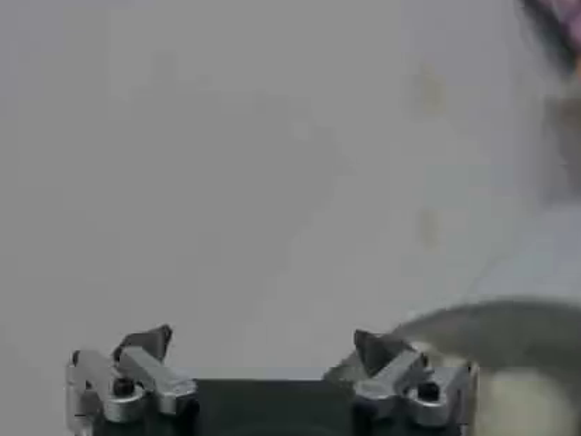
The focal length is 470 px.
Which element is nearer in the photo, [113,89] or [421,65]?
[113,89]

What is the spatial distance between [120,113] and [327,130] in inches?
9.76

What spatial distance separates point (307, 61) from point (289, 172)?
13.7cm

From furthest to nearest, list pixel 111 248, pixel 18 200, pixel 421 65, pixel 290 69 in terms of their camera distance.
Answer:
pixel 421 65
pixel 290 69
pixel 111 248
pixel 18 200

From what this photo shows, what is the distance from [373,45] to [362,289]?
31.3 cm

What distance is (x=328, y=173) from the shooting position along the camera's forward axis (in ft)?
1.891

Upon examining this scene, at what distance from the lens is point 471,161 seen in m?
0.704

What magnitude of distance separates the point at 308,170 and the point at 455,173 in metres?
0.243

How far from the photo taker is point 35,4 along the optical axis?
41.6 centimetres

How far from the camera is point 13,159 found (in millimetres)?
404

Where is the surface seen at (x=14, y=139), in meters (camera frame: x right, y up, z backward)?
(-0.256, 0.073, -0.405)

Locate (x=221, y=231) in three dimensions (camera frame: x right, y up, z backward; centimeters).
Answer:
(-7.7, -1.5, -50.6)

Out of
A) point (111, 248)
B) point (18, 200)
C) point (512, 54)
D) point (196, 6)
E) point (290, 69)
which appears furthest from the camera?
point (512, 54)

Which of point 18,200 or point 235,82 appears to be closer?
point 18,200

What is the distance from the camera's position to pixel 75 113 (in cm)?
43.2

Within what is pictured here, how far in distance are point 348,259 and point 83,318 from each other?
31.7 centimetres

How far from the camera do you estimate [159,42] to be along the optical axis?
18.67 inches

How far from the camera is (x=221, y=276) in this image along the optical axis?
0.506 metres

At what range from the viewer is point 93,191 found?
0.440 m

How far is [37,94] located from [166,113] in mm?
125

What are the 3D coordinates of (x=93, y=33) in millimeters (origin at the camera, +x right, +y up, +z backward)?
(-195, 184, -441)

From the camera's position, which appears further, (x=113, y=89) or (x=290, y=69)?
(x=290, y=69)

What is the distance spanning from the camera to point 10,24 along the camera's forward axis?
404 mm
